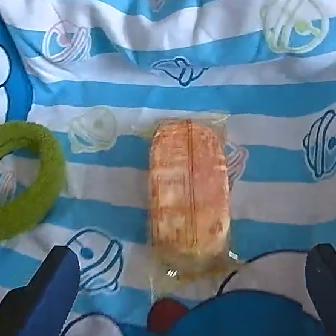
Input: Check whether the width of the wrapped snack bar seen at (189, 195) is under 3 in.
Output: yes
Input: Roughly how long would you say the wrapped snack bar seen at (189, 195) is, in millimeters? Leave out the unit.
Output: 85
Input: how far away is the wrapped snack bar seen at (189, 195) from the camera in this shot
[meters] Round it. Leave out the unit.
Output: 0.17
